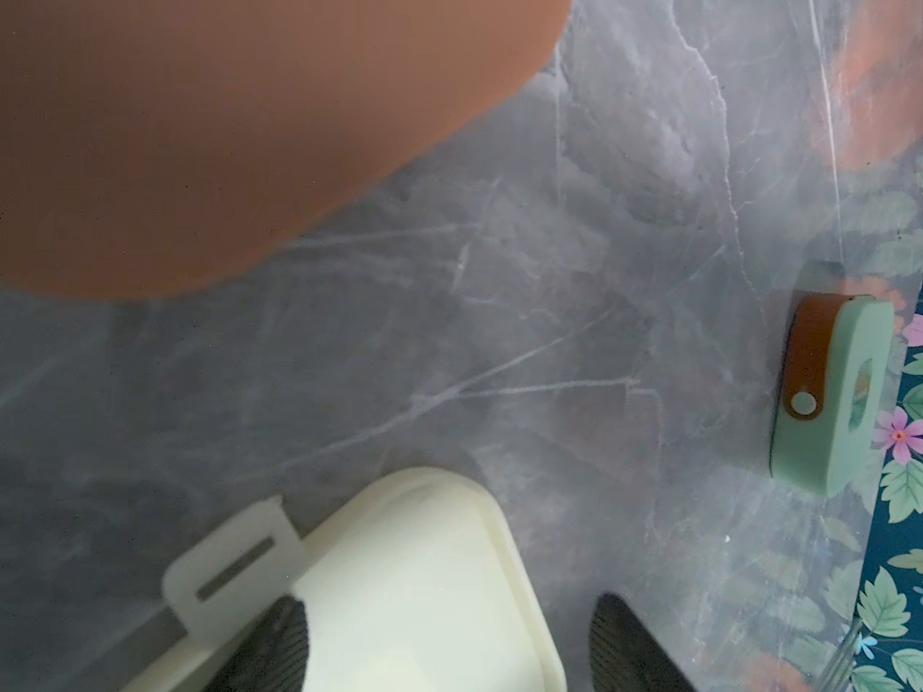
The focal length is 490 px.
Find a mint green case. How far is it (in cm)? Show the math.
Location: (822, 446)
Endpoints: (811, 492), (848, 299)
Size in pixels = √((848 − 811)² + (492 − 299)²) = 197 px
Physical size ≈ 10.2 cm
Depth = focal length × physical size ÷ size in pixels = 490 × 10.2 ÷ 197 = 25.4 cm
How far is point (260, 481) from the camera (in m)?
0.091
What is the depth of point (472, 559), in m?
0.130
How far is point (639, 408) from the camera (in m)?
0.178
